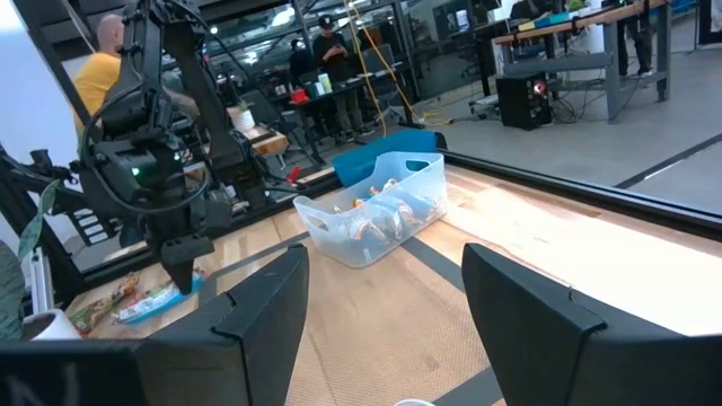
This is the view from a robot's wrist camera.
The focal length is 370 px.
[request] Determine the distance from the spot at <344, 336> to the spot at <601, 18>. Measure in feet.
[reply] 10.4 ft
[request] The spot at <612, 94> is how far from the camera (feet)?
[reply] 9.3 ft
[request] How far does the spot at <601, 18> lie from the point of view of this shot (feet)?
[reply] 8.5 ft
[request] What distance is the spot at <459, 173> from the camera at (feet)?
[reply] 2.2 ft
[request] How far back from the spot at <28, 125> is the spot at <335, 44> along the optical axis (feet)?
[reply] 4.4 ft
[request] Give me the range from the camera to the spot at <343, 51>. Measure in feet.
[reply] 14.0 ft
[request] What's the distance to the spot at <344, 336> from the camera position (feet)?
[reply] 1.2 ft
